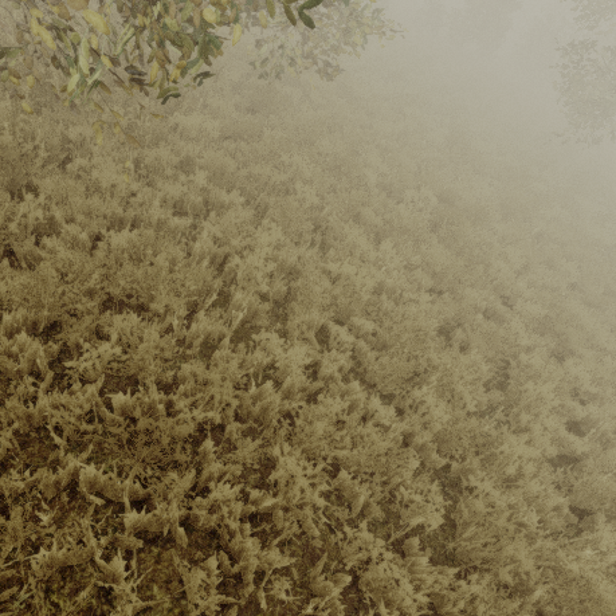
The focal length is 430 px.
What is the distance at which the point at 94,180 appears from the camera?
5188 millimetres

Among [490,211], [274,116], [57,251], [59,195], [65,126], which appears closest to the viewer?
[57,251]

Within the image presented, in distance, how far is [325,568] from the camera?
3.60 metres

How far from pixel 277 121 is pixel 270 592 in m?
8.51

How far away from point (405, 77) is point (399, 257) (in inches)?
529

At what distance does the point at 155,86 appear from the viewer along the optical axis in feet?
11.3

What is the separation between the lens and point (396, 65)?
59.2 ft

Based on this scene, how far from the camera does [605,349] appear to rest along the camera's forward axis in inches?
316

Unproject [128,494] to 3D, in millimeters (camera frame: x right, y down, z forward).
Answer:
(-1341, 1385, 3044)

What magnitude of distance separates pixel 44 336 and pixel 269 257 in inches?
108

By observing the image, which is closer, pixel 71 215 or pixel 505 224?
pixel 71 215

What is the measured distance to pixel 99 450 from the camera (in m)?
3.46

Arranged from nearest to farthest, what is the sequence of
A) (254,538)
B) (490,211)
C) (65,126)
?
(254,538), (65,126), (490,211)

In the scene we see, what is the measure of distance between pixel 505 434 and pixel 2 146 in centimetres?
665

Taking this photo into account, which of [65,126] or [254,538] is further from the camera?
[65,126]

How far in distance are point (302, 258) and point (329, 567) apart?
12.6ft

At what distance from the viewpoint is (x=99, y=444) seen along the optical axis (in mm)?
3493

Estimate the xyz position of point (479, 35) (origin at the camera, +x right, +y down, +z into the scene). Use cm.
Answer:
(986, -1588, 2646)

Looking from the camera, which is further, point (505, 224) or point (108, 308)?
point (505, 224)

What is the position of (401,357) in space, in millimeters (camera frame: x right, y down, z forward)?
(1081, 593, 5193)

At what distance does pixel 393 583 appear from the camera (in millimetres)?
3426

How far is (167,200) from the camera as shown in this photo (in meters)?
5.85
